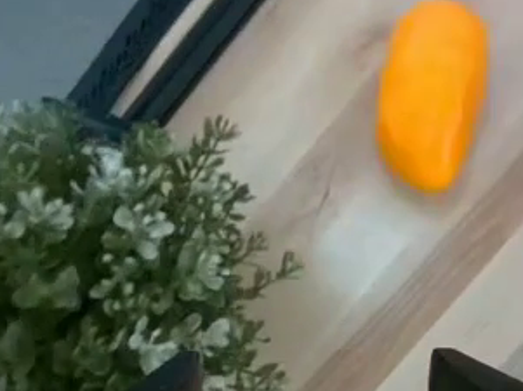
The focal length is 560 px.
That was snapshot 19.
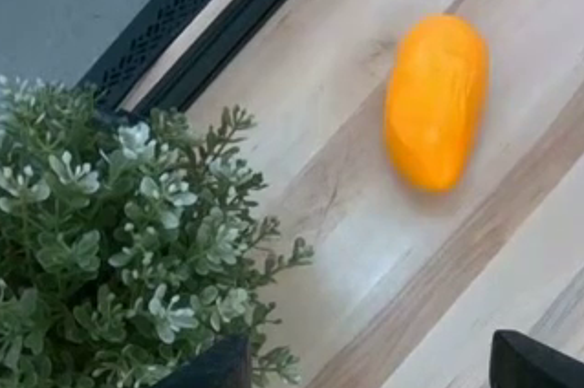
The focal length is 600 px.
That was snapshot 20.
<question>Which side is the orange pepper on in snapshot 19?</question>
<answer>right</answer>
